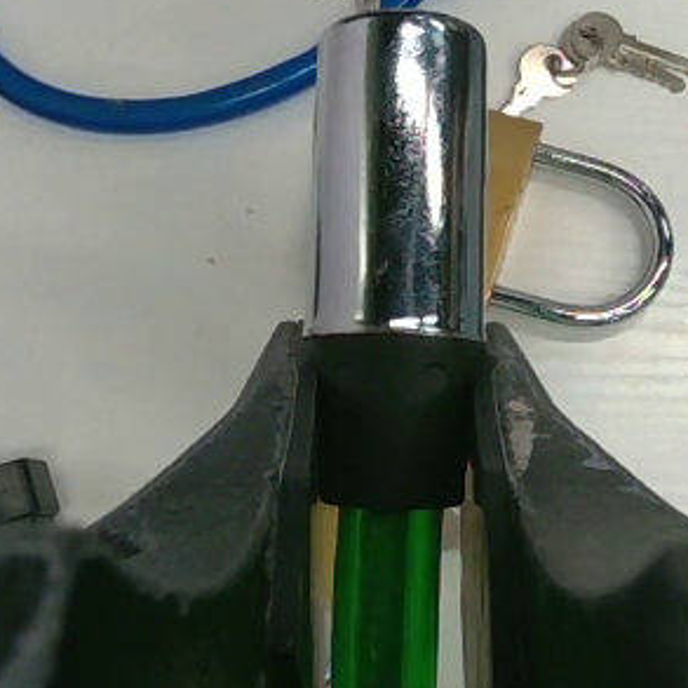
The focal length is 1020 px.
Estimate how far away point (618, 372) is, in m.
0.308
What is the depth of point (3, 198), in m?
0.344
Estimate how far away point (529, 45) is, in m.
0.347
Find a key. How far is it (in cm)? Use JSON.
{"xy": [602, 45], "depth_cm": 34.2}
